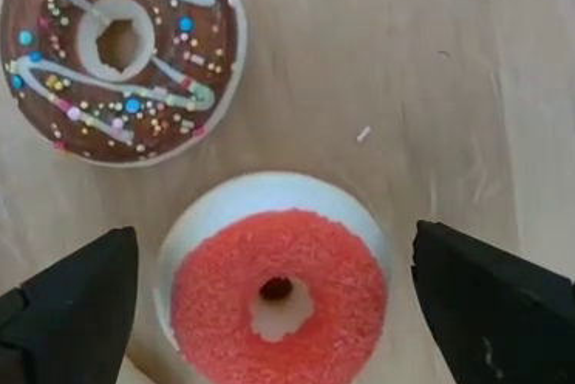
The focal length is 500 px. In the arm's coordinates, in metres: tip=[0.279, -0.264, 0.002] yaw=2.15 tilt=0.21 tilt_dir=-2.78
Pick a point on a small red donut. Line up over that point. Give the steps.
Small red donut: at (278, 304)
Where the gripper would land: (271, 236)
Offset right in the picture ≈ 0.000 m
Offset up in the picture ≈ -0.011 m
Picture right, in the arm's axes = (cos(yaw), sin(yaw)) = (cos(2.15), sin(2.15)) = (-0.547, 0.837)
Picture up, in the arm's axes = (-sin(yaw), cos(yaw)) = (-0.837, -0.547)
Move = offset right × picture right + offset up × picture up = 0.000 × (-0.547, 0.837) + (-0.011) × (-0.837, -0.547) = (0.009, 0.006) m
Target = tip + move = (0.279, -0.264) + (0.009, 0.006) = (0.288, -0.258) m
Distance to move = √(0.009² + 0.006²) = 0.011 m
Lined up already (within 0.02 m)? 0.011 < 0.02, so yes
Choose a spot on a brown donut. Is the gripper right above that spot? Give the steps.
Brown donut: at (124, 37)
Where the gripper would land: (271, 236)
Offset right in the picture ≈ -0.031 m
Offset up in the picture ≈ 0.043 m
Picture right, in the arm's axes = (cos(yaw), sin(yaw)) = (cos(2.15), sin(2.15)) = (-0.547, 0.837)
Picture up, in the arm's axes = (-sin(yaw), cos(yaw)) = (-0.837, -0.547)
Move = offset right × picture right + offset up × picture up = -0.031 × (-0.547, 0.837) + 0.043 × (-0.837, -0.547) = (-0.019, -0.049) m
Target = tip + move = (0.279, -0.264) + (-0.019, -0.049) = (0.260, -0.313) m
Distance to move = √((-0.019)² + (-0.049)²) = 0.053 m
Lined up (within 0.02 m)? 0.053 ≥ 0.02, so no
